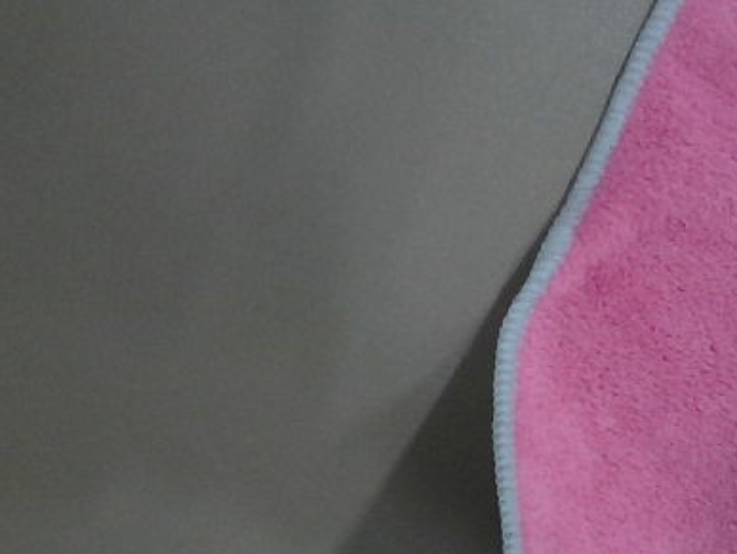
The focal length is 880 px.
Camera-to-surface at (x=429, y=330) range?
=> about 0.219 meters
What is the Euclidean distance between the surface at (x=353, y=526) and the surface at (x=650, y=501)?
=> about 0.081 meters
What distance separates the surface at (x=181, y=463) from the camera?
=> about 0.204 meters
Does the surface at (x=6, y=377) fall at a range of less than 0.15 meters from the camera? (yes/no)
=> no
